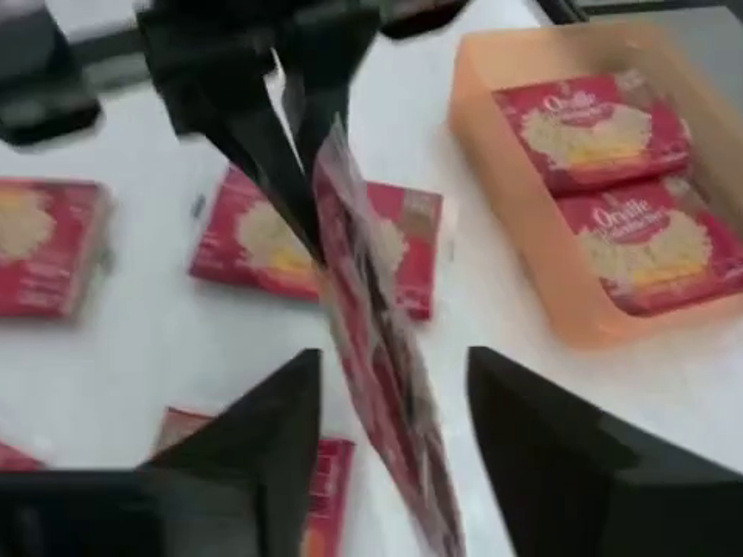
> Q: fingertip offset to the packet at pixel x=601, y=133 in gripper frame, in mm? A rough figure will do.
192mm right, then 27mm up, then 316mm forward
